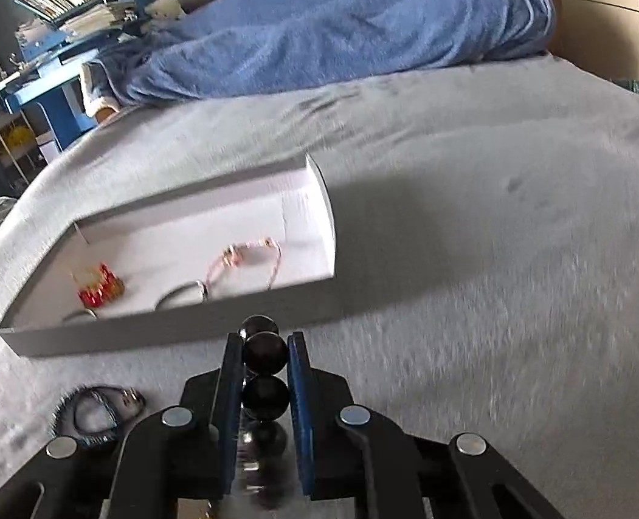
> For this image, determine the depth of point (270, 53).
roughly 87.1 cm
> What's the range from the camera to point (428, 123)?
roughly 50.1 cm
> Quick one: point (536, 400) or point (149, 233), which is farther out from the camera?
point (149, 233)
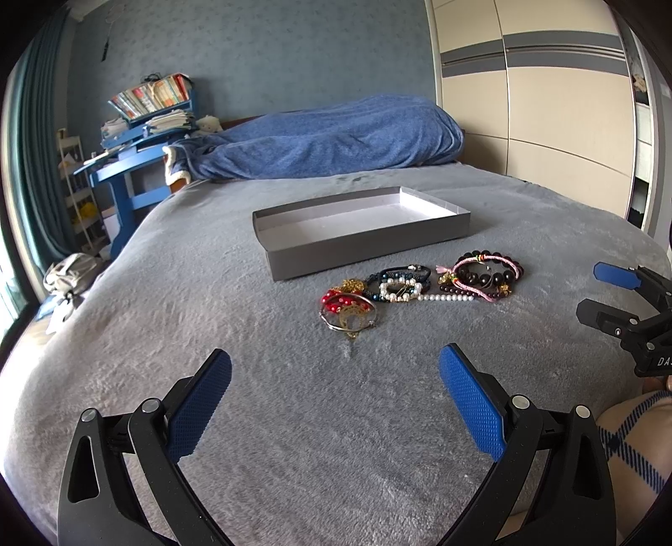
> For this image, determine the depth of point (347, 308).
roughly 22.2 cm
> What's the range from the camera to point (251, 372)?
roughly 16.8 cm
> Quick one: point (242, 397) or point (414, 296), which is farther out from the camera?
point (414, 296)
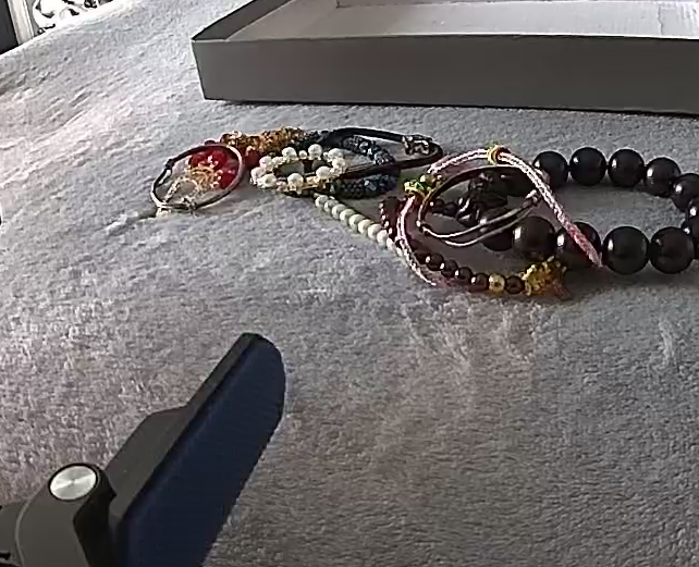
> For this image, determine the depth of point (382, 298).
roughly 20.8 cm
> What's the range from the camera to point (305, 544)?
roughly 14.4 cm
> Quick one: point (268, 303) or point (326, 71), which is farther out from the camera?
point (326, 71)
